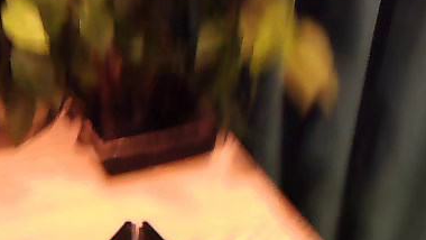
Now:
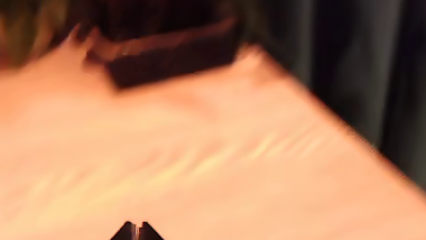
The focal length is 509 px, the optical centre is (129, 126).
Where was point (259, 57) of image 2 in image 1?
[234, 149]
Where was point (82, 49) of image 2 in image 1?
[73, 129]
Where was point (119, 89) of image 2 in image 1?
[109, 175]
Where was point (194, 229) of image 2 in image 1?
out of view
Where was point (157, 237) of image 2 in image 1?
on the gripper
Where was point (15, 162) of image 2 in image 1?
out of view
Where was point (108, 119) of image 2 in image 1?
[99, 208]
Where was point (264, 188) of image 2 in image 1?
out of view
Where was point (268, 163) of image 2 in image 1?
out of view
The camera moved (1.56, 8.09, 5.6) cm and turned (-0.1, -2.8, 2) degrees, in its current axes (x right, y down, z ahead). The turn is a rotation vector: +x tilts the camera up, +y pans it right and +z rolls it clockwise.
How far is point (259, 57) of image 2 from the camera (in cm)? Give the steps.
In image 1: (234, 149)
Lens distortion: small
With the camera's turn undone = (234, 149) rotated by (0.1, 2.8, -2) degrees = (261, 144)
Parallax in y = 144 - 57 = 87 px
Pixels from centre = 144 - 126 = 18 px
Depth = (focal length * move down - pixels from centre * move ahead) / parallax = (509 * 8.09 - 18 * 5.6) / 87 = (4117.81 - 100.8) / 87 = 4017.01 / 87 = 46.2 cm
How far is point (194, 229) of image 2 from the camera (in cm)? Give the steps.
In image 1: out of view, so can't triangulate
Depth by eye ~ 29.9 cm
